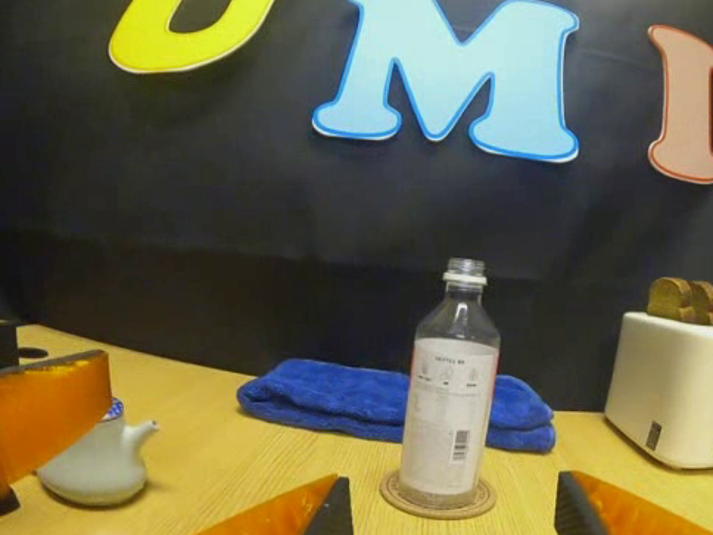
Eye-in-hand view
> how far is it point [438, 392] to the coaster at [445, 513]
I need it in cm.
10.2 centimeters
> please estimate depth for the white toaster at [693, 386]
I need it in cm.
33.1 centimeters
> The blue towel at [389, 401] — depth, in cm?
45.9 centimeters
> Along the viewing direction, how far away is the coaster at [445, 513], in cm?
27.9 centimeters
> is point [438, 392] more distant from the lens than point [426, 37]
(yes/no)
no
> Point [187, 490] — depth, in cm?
28.5 centimeters
